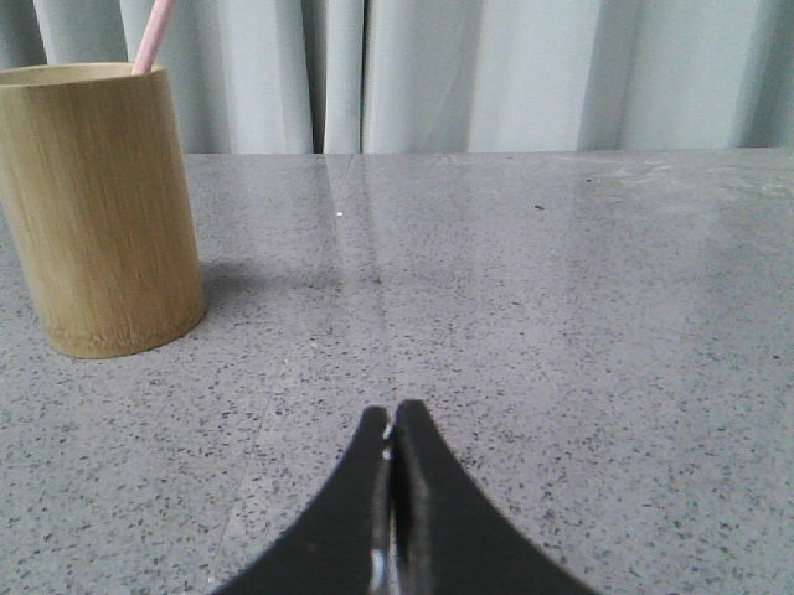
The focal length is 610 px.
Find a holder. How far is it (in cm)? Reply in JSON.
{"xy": [106, 211], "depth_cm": 26.9}
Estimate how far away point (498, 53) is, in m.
0.652
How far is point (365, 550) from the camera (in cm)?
6.8
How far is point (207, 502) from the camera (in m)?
0.214
